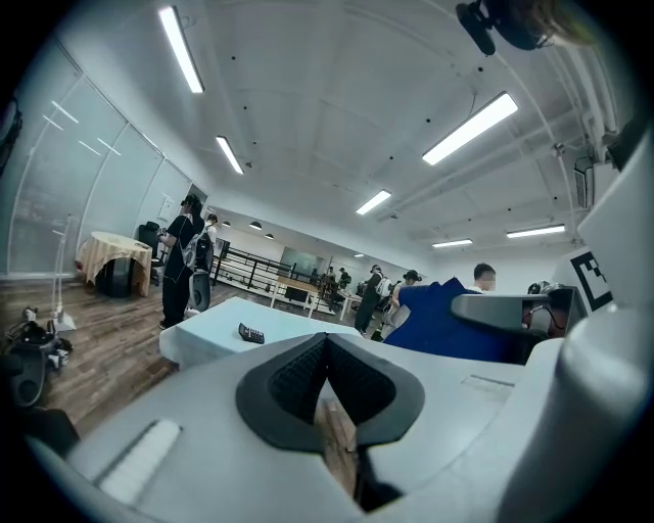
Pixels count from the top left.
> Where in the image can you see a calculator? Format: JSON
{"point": [250, 332]}
